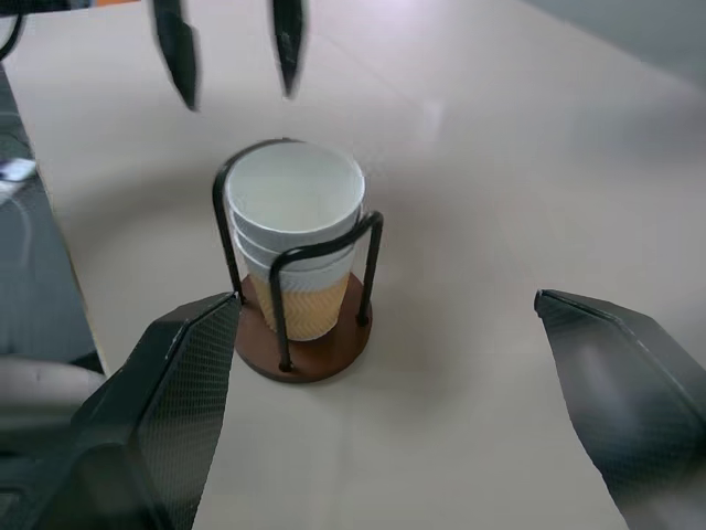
[request] Tell me the distance from the viewpoint to pixel (577, 360). Answer in a sentence.
[reply] The camera sees pixel (577, 360) at a depth of 8.5 centimeters.
[request] distance pixel (115, 383) and pixel (577, 360)
Answer in a sentence.
[reply] A straight line from pixel (115, 383) to pixel (577, 360) would be 8.2 centimeters long.
[request] Distance from pixel (91, 276) to pixel (638, 346)? Answer in a sentence.
[reply] Pixel (638, 346) and pixel (91, 276) are 35.3 centimeters apart.
[request] Please compare pixel (363, 326) and pixel (638, 346) and say which is nearer to the camera. Answer in a sentence.
[reply] Between pixel (638, 346) and pixel (363, 326), the nearer to the camera turns out to be pixel (638, 346).
[request] Please determine how far apart pixel (193, 463) and pixel (180, 310) are. Answer in a sentence.
[reply] A straight line from pixel (193, 463) to pixel (180, 310) would be 2.8 centimeters long.
